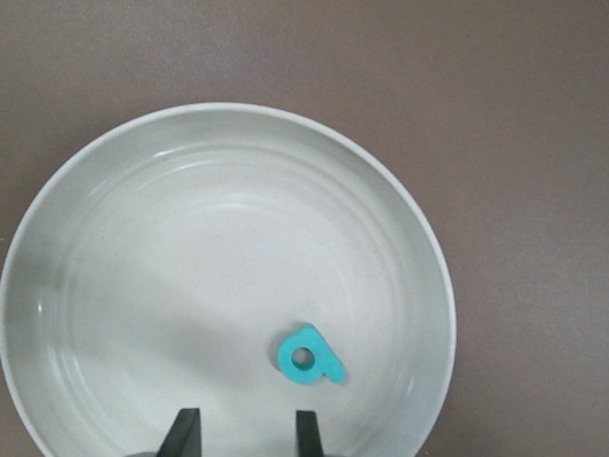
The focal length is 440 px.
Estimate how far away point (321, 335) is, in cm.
21.0
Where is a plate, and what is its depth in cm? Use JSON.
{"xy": [211, 229], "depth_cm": 20.4}
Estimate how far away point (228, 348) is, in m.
0.213
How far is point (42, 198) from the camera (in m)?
0.184
